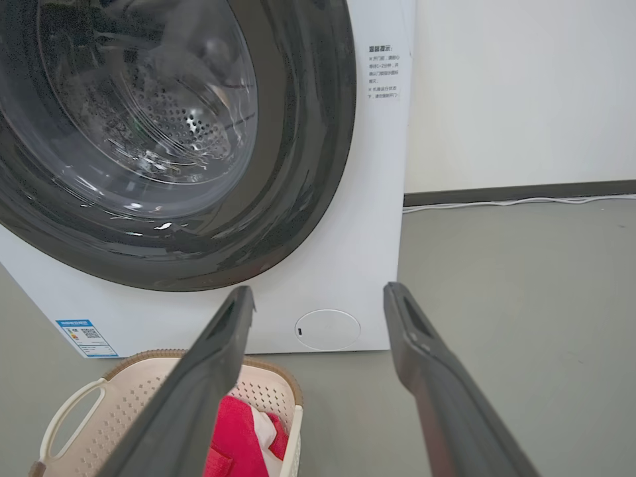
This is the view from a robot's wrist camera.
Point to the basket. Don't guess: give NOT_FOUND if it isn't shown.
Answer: (114,405)
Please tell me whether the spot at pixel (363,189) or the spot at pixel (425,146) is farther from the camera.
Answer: The spot at pixel (425,146)
